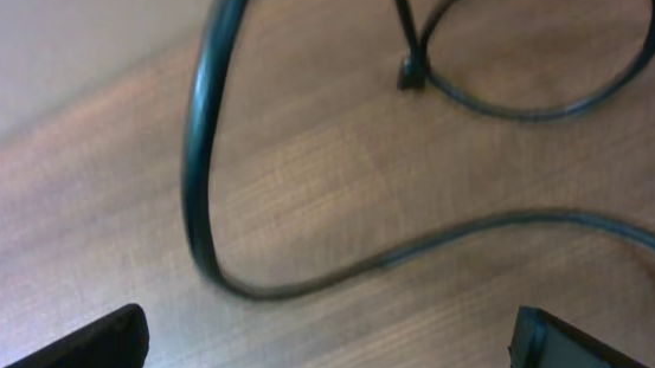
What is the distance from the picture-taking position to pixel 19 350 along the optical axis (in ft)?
0.703

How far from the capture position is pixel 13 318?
0.737 feet

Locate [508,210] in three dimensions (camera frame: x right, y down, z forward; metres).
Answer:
(0.087, 0.012, 0.182)

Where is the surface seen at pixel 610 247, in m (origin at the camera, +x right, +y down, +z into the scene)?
(0.125, 0.028, 0.164)

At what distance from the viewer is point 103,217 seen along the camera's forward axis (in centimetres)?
24.1

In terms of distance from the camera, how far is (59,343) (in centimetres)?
7.1

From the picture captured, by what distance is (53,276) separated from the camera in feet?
0.756

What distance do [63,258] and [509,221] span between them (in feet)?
0.834

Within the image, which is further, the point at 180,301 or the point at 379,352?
the point at 180,301

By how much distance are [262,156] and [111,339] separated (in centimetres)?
15.9

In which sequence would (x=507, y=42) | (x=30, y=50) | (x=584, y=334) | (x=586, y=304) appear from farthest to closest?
(x=30, y=50)
(x=507, y=42)
(x=586, y=304)
(x=584, y=334)

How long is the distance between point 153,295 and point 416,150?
163 mm

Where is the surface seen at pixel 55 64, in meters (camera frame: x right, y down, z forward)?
(-0.194, -0.086, 0.276)

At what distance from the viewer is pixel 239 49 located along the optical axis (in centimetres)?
27.8

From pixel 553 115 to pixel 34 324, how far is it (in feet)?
1.011

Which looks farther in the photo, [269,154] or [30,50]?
[30,50]

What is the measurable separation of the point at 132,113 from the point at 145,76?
3.3cm

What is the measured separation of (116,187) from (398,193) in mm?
180

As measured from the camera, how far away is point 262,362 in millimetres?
179

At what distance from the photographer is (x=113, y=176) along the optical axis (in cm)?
25.4

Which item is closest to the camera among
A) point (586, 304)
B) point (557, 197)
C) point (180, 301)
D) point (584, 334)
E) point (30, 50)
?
point (584, 334)

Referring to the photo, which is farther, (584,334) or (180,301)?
(180,301)

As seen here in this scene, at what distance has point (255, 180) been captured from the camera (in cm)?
22.5
